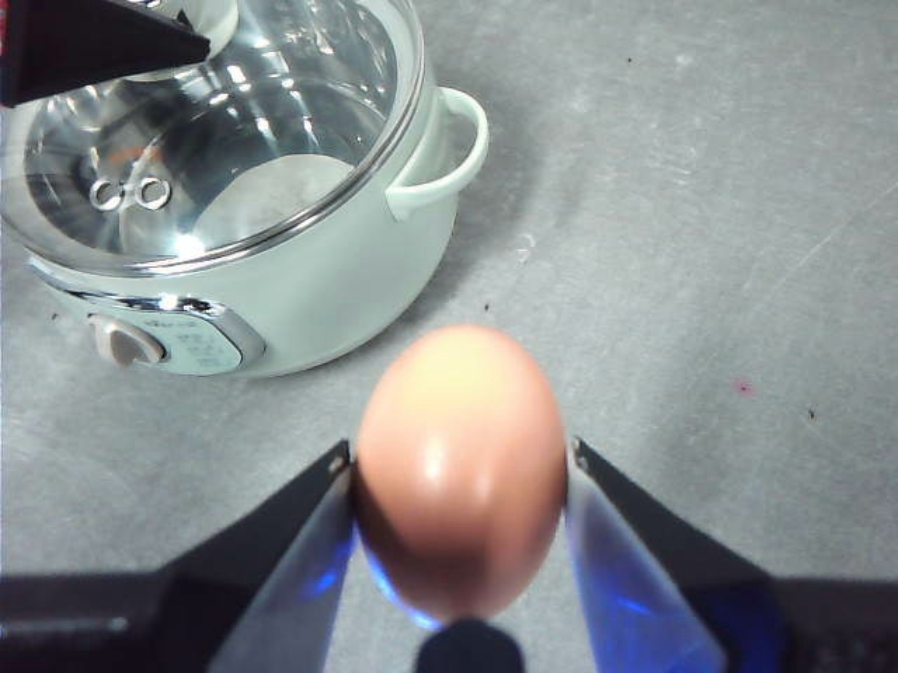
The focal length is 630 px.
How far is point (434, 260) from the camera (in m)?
0.380
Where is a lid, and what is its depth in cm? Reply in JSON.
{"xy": [183, 167], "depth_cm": 43.6}
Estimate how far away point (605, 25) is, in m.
0.507
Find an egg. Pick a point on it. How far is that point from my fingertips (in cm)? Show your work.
Where the fingertips would meet: at (459, 456), depth ≈ 13.4 cm
Egg: at (459, 487), depth ≈ 10.5 cm
Ahead = object depth - fingertip depth = 10.5 - 13.4 = -2.9 cm
Right of the fingertips ≈ 0.0 cm
Down from the fingertips ≈ 0.0 cm
Distance = √(ahead² + right² + down²) = √((-2.9)² + 0.0² + 0.0²) = 2.9 cm
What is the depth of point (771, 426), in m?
0.352
